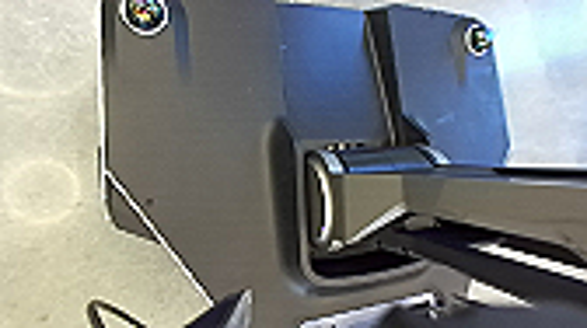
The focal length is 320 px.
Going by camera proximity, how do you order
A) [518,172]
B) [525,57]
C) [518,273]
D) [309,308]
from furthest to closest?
[525,57] → [309,308] → [518,172] → [518,273]

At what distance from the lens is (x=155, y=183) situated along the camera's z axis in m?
0.377

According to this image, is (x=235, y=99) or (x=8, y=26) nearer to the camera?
(x=235, y=99)

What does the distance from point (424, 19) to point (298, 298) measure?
493 millimetres

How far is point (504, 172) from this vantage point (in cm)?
27.5

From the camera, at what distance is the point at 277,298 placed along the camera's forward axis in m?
0.395

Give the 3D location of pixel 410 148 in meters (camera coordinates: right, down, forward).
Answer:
(0.154, -0.021, 0.416)

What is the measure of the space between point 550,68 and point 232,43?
45.67 inches

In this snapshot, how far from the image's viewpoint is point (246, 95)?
1.374ft

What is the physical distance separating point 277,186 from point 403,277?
9.41 inches

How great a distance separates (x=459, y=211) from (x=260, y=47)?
329 mm

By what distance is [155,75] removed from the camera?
390mm

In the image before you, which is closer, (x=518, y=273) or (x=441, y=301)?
(x=518, y=273)

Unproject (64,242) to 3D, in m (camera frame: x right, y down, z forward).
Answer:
(-0.457, 0.157, 0.633)

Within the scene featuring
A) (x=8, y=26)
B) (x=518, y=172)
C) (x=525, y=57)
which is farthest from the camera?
(x=525, y=57)

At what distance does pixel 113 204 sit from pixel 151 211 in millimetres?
50

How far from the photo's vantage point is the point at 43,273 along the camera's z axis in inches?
24.52

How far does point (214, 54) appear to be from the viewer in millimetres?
414

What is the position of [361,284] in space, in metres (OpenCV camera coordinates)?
(0.094, 0.167, 0.437)

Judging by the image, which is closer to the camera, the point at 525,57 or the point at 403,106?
the point at 403,106

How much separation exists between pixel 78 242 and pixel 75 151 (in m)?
0.184

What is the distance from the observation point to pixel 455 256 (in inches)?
9.28

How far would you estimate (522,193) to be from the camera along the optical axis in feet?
0.613
